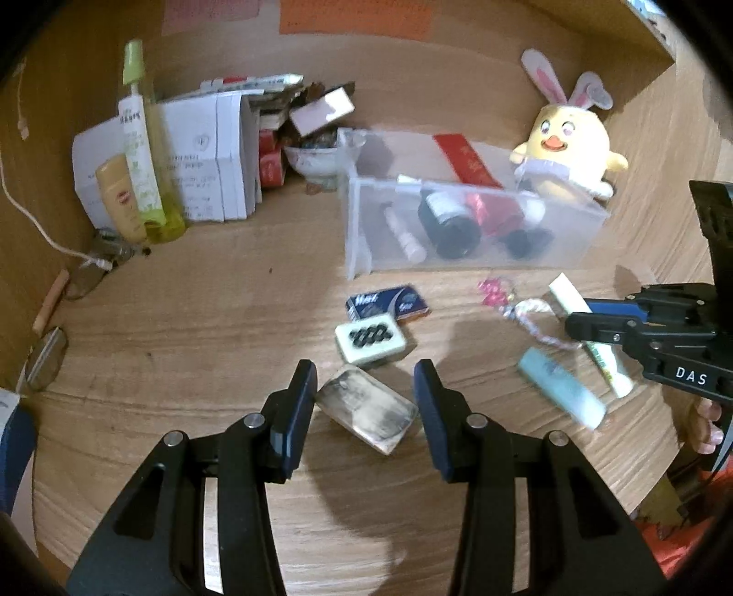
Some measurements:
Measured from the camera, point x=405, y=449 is 12.4 cm away.
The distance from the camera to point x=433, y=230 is 19.4 cm.
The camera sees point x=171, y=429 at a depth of 11.6 cm.
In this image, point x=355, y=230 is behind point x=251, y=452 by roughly 12.1 cm.
